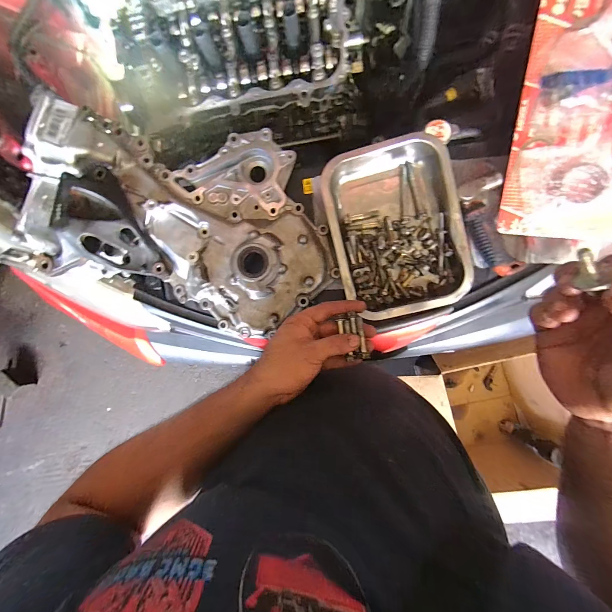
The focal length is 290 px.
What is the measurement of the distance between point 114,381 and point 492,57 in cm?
193.4

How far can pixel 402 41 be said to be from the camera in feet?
2.27

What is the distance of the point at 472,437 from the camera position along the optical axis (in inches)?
49.79

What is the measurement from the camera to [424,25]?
541 millimetres

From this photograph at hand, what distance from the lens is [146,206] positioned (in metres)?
0.45

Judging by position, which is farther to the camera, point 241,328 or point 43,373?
point 43,373

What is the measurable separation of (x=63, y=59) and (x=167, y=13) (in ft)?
0.95

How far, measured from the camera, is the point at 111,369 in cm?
153.2

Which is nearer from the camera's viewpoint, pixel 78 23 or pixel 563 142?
pixel 563 142

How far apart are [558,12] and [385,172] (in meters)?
0.29

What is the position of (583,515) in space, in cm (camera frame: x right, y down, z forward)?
(23.6, 17.9, 25.3)

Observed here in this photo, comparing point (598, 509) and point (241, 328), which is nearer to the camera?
point (598, 509)

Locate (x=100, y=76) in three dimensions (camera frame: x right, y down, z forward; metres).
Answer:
(-0.515, -0.573, 0.711)

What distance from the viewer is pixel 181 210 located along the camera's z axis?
0.46 m

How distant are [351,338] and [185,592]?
0.24 m

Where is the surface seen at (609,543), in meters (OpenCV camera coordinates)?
(0.243, 0.191, 0.239)

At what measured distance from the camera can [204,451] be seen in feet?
0.92

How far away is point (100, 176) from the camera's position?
1.425 feet

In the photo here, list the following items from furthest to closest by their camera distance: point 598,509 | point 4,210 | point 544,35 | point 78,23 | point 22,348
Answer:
point 22,348, point 78,23, point 4,210, point 544,35, point 598,509

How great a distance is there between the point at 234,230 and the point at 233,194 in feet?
0.22

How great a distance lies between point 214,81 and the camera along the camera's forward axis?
1.828ft

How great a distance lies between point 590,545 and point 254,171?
0.60 m

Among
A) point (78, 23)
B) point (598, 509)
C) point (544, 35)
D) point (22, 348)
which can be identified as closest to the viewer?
point (598, 509)
